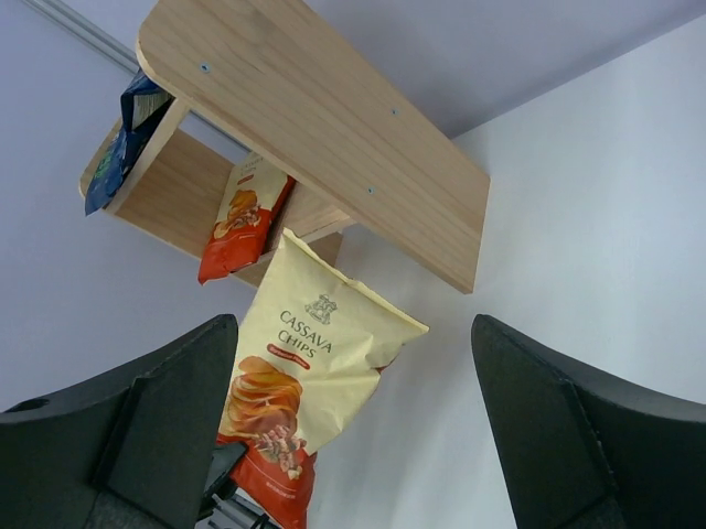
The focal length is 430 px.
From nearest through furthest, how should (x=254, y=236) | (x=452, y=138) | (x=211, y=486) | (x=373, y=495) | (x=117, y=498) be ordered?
(x=117, y=498), (x=211, y=486), (x=373, y=495), (x=254, y=236), (x=452, y=138)

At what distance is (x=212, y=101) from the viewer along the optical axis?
397 mm

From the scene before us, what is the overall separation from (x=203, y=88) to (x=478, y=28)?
43.0 cm

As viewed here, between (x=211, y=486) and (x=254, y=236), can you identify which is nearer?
(x=211, y=486)

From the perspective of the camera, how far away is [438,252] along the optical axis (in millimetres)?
563

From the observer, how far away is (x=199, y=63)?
395mm

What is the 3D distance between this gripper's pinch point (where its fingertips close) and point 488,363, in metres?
0.046

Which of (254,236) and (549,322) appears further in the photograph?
(254,236)

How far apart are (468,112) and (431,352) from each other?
1.427 feet

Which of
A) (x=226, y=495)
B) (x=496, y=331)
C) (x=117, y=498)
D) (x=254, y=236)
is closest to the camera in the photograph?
(x=117, y=498)

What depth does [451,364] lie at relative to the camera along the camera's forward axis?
564 mm

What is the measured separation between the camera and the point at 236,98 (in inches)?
16.25

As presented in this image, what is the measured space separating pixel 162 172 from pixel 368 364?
0.523 m

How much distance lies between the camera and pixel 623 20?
1.839ft

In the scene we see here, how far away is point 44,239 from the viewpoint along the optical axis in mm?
740

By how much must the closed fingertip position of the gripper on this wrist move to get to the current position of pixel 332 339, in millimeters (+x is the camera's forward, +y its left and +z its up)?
(294, 24, -53)

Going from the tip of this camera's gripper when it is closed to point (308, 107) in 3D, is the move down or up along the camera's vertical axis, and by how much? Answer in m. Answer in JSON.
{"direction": "up", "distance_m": 0.194}

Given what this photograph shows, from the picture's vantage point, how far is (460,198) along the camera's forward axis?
24.17 inches

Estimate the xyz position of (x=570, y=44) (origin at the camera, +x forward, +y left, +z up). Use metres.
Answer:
(0.607, -0.303, 0.319)

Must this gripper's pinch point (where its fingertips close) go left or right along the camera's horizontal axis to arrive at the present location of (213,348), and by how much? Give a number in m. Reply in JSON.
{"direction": "left", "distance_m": 0.040}

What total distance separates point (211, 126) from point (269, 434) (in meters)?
0.731

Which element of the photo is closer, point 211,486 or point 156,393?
point 156,393

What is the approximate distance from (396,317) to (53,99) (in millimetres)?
775

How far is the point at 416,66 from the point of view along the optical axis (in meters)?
0.702

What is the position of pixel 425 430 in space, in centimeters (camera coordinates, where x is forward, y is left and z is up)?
(54.8, -8.6, -20.5)

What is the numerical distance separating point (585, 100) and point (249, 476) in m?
0.638

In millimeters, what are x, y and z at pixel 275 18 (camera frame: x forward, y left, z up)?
(457, 88, 268)
